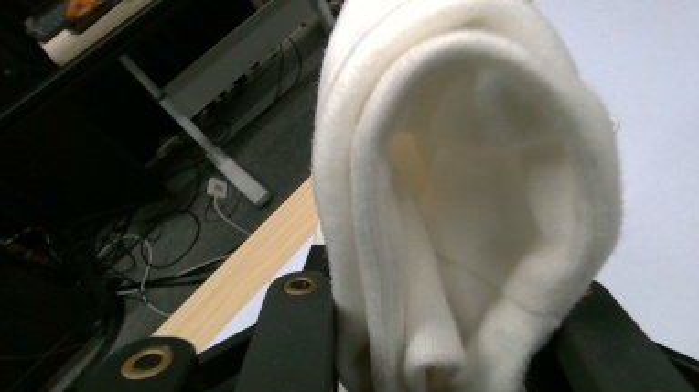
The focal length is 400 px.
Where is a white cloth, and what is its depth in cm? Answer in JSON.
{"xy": [452, 250], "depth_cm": 7.9}
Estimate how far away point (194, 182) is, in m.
1.661
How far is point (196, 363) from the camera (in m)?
0.063
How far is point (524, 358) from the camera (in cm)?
6.9
